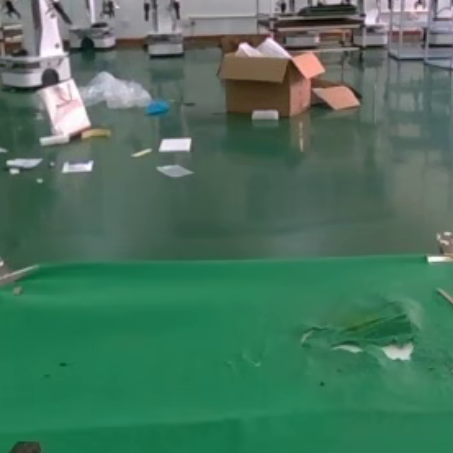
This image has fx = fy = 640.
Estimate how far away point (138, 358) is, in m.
0.635
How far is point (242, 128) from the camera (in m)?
4.279
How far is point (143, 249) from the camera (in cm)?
269.3
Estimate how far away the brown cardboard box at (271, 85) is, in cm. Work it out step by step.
True size ≈ 59.7 cm
Endpoints: (224, 85), (309, 85)
Size in pixels = 309 − 224 = 85 px
Distance from the camera = focal length × true size / size in pixels = 640 × 59.7 / 85 = 449.5 cm
